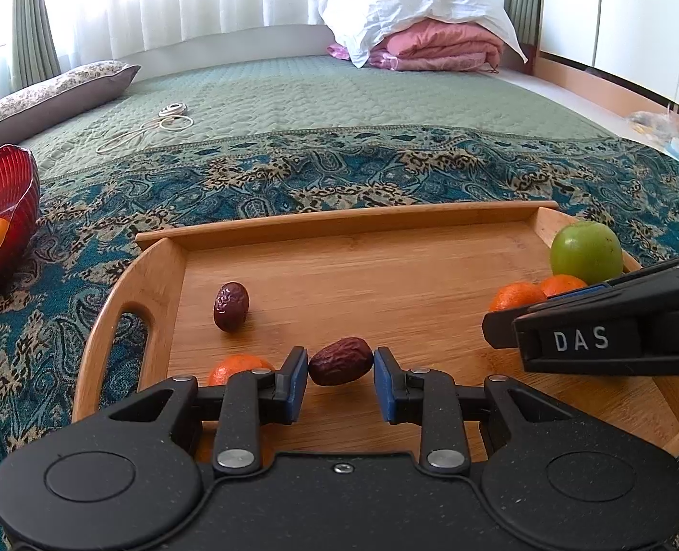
<question>20 centimetres: is the surface at (463, 154) farther than that from the camera? Yes or no?</question>
<answer>yes</answer>
<question>Roughly how far is the surface at (463, 154) from the surface at (570, 353) in the actual scene?</question>
<answer>38.8 centimetres</answer>
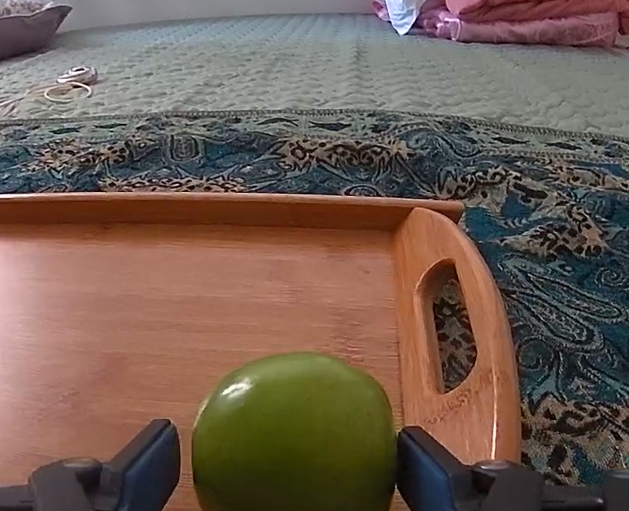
<question>10 centimetres: is the surface at (532, 373) farther than that from the camera? Yes or no?</question>
<answer>yes</answer>
<question>Roughly how far is the surface at (530, 85) from the surface at (614, 171) in the actual scene?</question>
<answer>32.9 centimetres</answer>
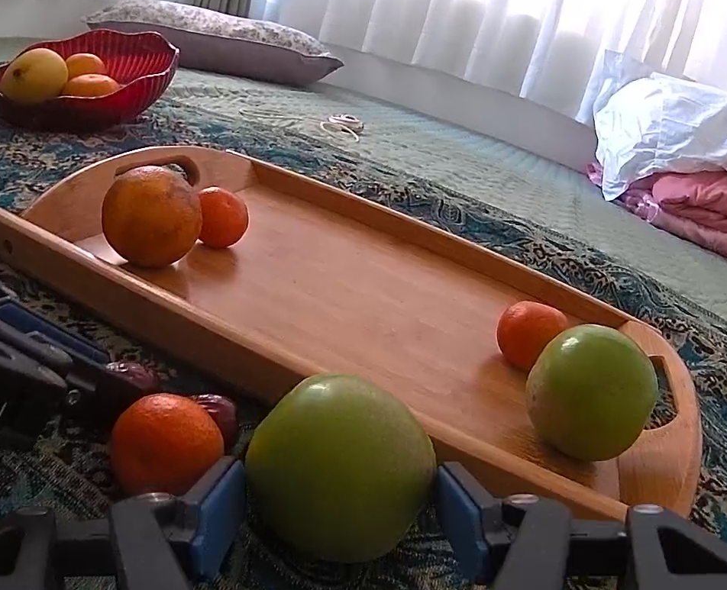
<question>230 centimetres: is the surface at (194, 78) farther than that from the camera? Yes or no?</question>
<answer>no</answer>
<question>Roughly how far is the surface at (378, 103) from the surface at (223, 81) in the actual scene?</question>
<answer>49.9 centimetres</answer>
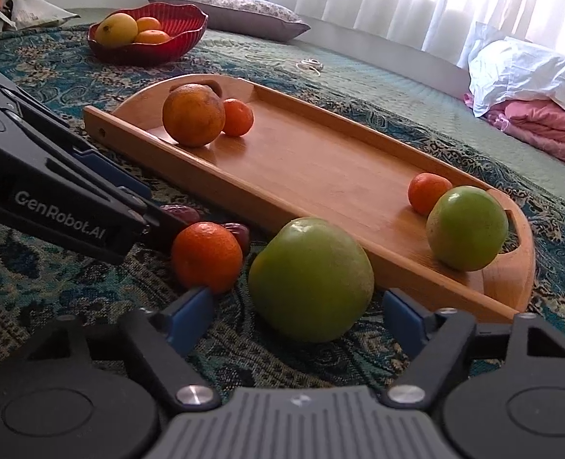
<question>14 centimetres: is the surface at (168, 122) farther than that from the camera? Yes or no?</question>
<answer>yes</answer>
<question>Roughly how far is the surface at (168, 122) from the surface at (114, 8) in the actual scene?</question>
<answer>138.2 centimetres</answer>
